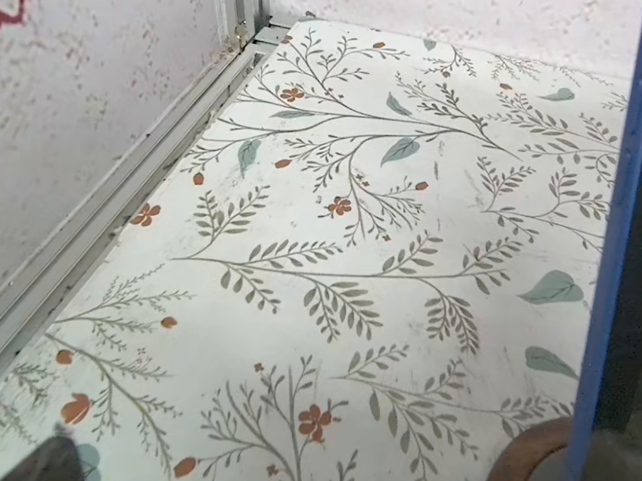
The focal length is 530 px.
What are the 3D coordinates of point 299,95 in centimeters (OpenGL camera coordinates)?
(-1.6, 9.8, -36.5)

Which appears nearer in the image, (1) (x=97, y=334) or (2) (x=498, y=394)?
(2) (x=498, y=394)

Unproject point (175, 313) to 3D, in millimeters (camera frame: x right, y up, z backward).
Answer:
(-68, -30, -256)

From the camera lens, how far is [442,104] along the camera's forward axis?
1.174 feet

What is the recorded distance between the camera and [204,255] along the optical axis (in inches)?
10.91

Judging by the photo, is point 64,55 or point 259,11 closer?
point 64,55

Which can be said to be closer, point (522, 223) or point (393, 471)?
point (393, 471)

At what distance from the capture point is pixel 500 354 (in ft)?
0.79

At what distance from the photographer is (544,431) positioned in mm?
215

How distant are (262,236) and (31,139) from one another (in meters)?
0.15

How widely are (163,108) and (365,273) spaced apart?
0.791 feet

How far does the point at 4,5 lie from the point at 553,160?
321 mm

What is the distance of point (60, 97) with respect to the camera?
1.056 ft

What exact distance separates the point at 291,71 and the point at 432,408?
0.25 meters

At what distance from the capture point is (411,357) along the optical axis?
0.790 ft

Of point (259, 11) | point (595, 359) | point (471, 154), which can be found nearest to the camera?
point (595, 359)

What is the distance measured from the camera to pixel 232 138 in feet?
1.10

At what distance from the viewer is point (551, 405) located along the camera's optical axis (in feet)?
0.74

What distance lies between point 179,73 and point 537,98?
11.10 inches

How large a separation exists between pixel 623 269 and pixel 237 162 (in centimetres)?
24.5

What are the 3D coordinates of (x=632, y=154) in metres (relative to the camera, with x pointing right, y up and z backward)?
(0.062, 0.016, -0.102)

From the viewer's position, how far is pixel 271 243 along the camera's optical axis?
0.28 meters

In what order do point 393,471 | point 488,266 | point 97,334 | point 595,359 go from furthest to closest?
point 488,266 → point 97,334 → point 393,471 → point 595,359
